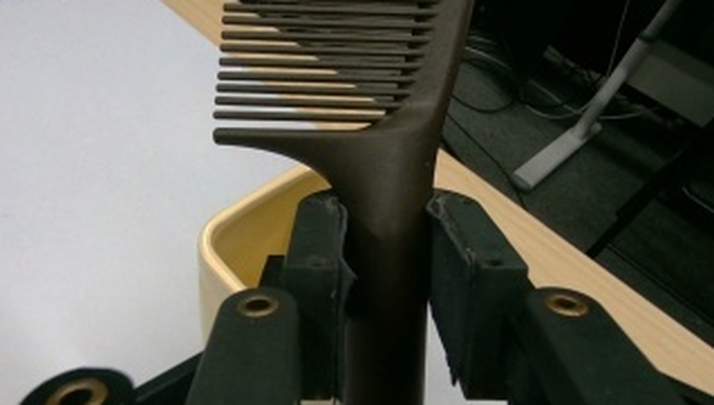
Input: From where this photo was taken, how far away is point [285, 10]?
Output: 8.1 cm
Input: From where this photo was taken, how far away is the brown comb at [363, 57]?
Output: 7.9 cm
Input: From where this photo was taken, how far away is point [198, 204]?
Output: 33.6 cm
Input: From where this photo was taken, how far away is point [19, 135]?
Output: 34.3 cm
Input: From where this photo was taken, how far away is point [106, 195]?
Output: 32.4 cm
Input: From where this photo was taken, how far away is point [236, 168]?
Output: 36.5 cm
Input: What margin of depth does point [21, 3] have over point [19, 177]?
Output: 12.4 cm
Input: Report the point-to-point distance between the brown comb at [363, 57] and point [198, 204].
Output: 28.1 cm
